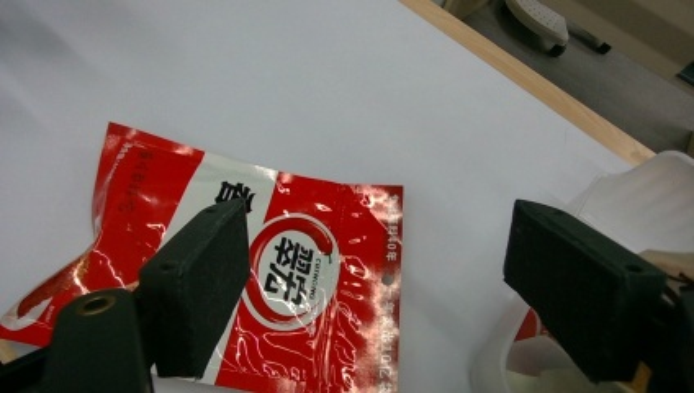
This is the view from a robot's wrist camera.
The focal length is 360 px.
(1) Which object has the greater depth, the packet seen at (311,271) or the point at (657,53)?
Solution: The point at (657,53)
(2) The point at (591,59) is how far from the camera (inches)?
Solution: About 68.1 in
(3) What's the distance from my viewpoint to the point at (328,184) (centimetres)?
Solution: About 28.6 cm
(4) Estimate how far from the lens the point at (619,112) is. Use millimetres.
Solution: About 1545 mm
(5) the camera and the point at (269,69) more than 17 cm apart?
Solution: Yep
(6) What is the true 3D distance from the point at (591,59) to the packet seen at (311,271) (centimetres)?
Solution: About 205.8 cm
